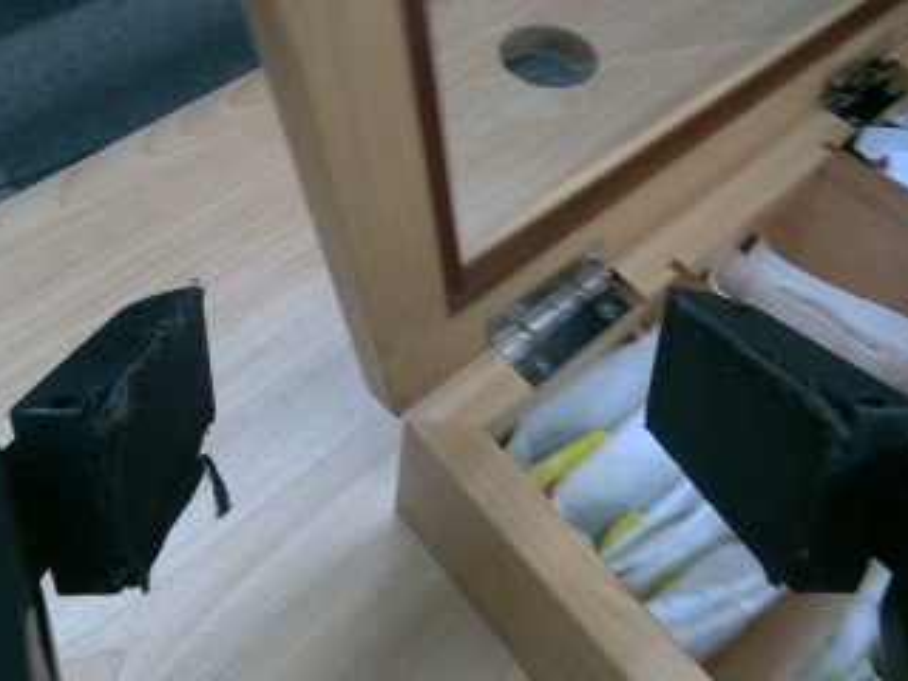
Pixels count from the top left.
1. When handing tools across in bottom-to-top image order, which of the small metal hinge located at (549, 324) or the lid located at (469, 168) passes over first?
The small metal hinge
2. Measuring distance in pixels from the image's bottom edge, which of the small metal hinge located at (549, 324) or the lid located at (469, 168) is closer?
The small metal hinge
